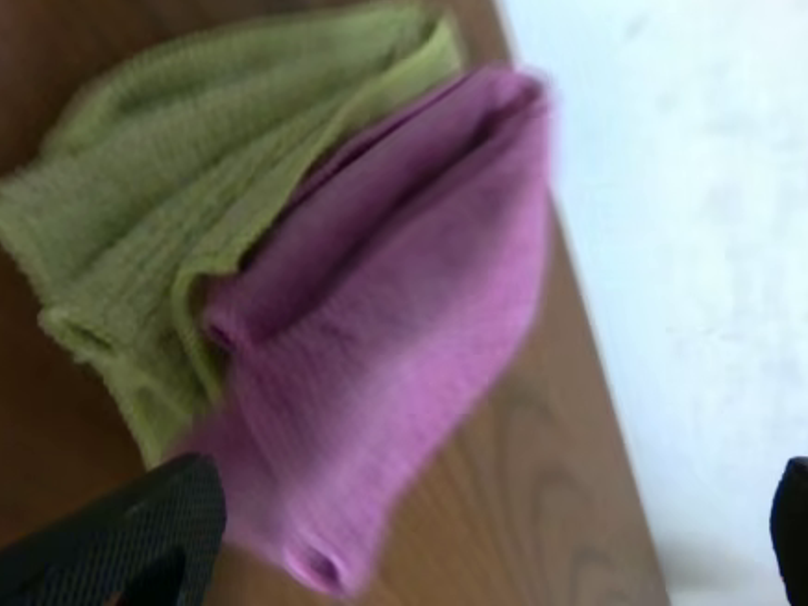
fingertips → the lime-green cloth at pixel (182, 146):
0.133 meters.
